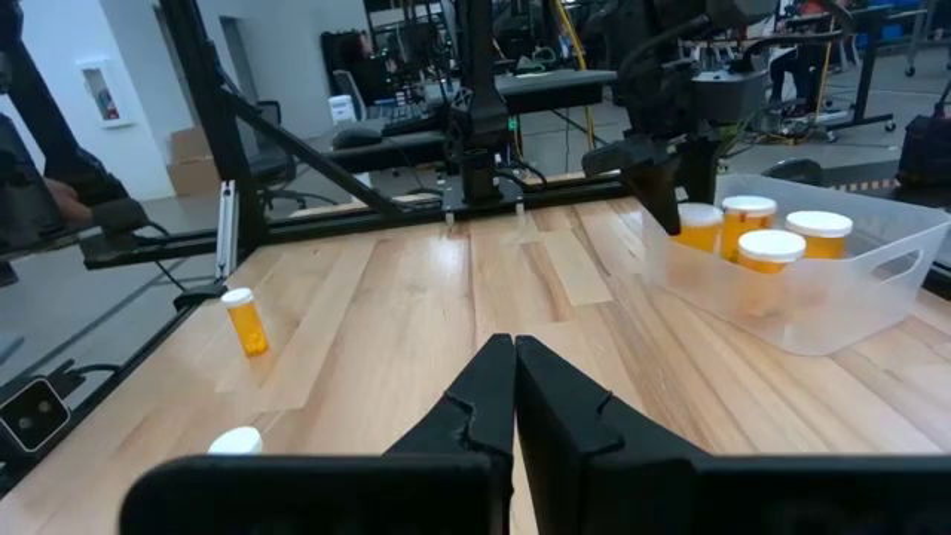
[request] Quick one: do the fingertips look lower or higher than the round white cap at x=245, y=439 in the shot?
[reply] higher
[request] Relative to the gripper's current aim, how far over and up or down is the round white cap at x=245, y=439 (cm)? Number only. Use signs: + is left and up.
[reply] (13.5, -12.5)
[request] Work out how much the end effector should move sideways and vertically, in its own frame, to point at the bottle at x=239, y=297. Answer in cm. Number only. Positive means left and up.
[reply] (22.1, -12.2)
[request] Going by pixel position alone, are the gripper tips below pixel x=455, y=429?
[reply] no
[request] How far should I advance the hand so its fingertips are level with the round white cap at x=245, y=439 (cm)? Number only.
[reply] 11.8
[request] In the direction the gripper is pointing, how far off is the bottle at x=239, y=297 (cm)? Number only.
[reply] 30.4
